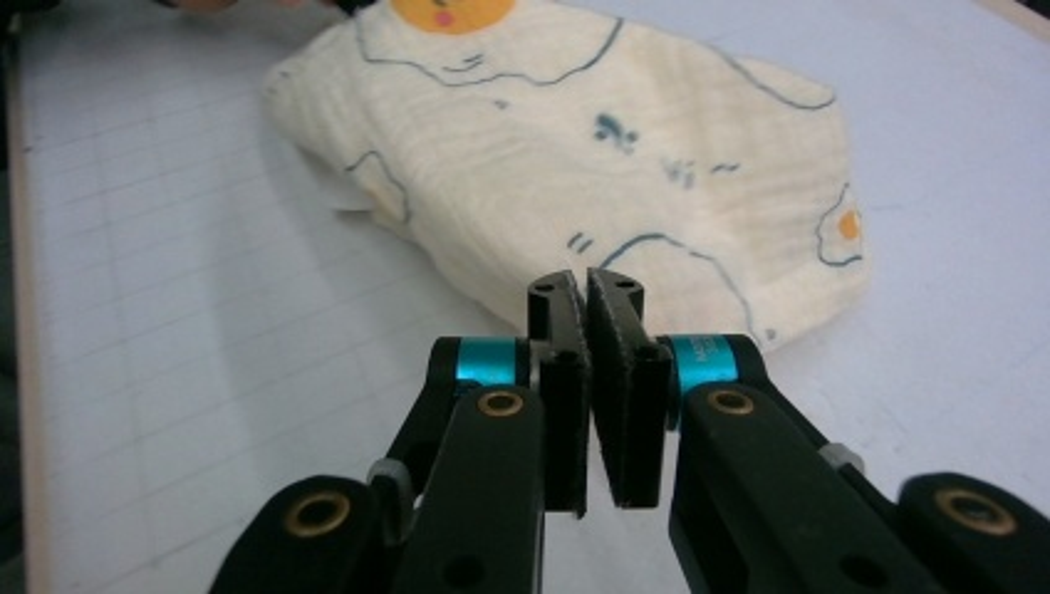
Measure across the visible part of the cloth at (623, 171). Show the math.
Real size ≈ 22.5 cm
Edges: (298, 141), (850, 192)
Size in pixels = √((850 − 298)² + (192 − 141)²) = 554 px
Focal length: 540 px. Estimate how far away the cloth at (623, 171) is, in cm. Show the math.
Depth = focal length × real size / size in pixels = 540 × 22.5 / 554 = 21.9 cm
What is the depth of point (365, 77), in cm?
20.9
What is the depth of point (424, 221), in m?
0.192
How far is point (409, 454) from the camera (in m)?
0.070
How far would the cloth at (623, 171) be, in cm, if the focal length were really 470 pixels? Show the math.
Depth = focal length × real size / size in pixels = 470 × 22.5 / 554 = 19.1 cm
